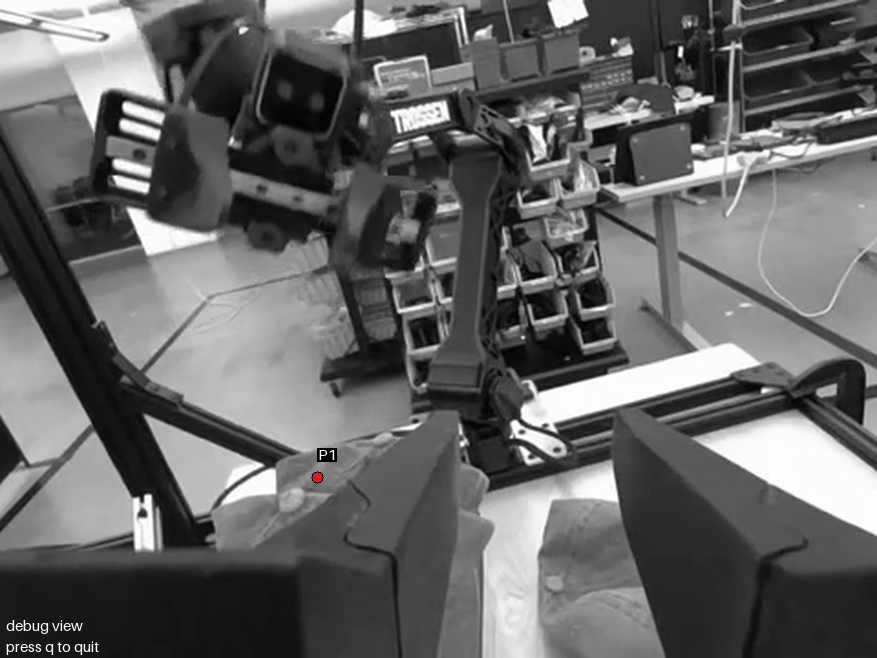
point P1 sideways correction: left: 134 millimeters
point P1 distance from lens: 456 millimeters
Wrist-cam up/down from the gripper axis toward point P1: down
